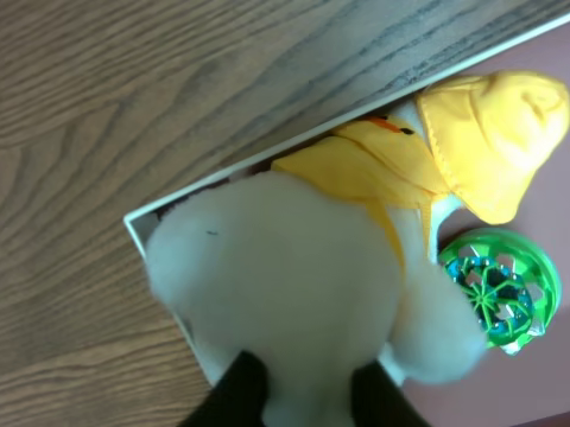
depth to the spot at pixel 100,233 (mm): 223
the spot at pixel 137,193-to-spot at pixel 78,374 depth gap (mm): 35
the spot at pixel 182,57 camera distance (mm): 193
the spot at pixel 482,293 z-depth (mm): 159
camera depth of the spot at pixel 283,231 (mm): 81
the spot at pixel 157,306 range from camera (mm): 227
